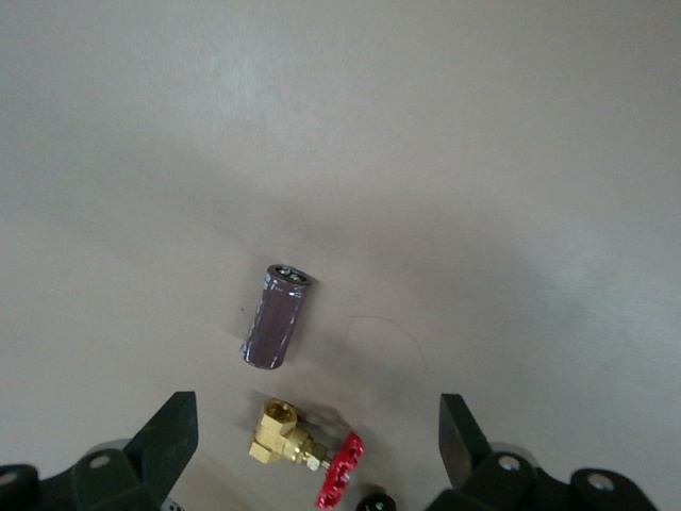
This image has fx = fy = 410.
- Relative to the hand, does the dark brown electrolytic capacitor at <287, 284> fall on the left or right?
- left
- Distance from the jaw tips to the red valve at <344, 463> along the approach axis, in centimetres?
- 8.5 centimetres
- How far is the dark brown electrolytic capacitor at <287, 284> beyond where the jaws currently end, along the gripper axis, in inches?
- 3.5 inches
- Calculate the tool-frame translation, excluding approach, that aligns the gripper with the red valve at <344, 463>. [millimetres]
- right: 10 millimetres / down: 72 millimetres
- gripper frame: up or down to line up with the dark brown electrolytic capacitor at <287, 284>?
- up
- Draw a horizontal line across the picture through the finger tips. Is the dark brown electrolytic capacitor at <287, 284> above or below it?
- above
